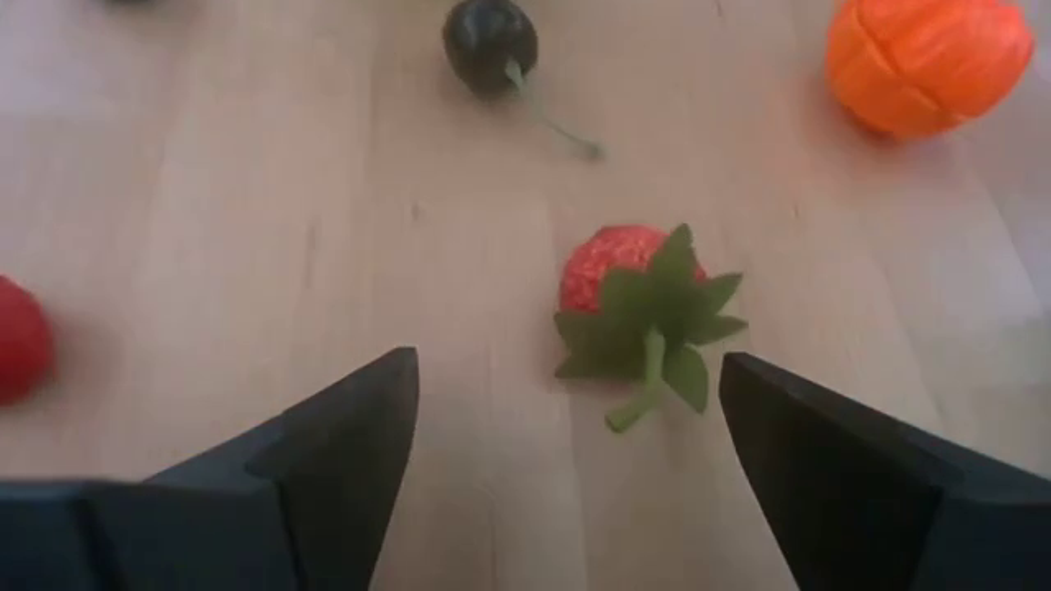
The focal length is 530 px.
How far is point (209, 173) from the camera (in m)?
0.130
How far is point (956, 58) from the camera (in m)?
0.140
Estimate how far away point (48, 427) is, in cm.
10.0
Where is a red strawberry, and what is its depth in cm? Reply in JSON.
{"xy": [633, 283], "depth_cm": 9.7}
